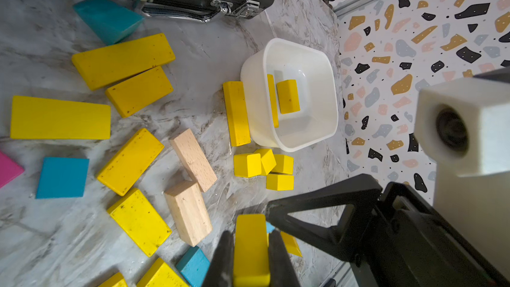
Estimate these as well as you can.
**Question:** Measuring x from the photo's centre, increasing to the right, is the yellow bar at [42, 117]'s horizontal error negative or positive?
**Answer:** negative

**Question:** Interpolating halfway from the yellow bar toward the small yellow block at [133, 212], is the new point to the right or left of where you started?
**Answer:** right

